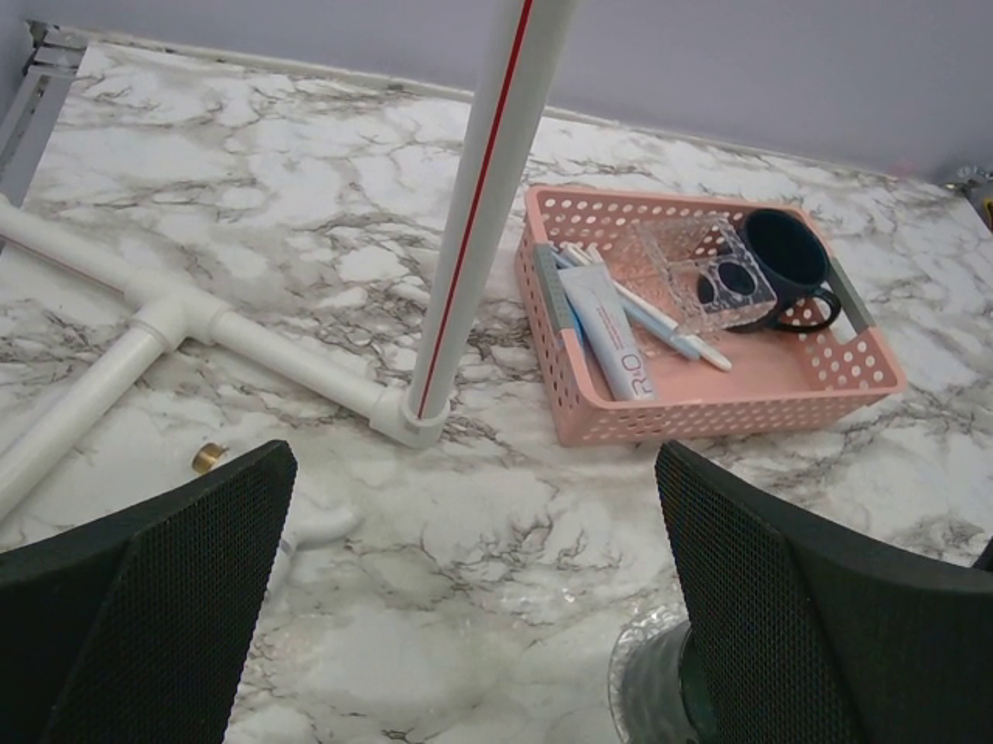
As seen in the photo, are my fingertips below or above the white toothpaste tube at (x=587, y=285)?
below
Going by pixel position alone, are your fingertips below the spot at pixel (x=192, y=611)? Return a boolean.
false
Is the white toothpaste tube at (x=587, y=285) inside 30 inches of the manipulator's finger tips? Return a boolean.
true
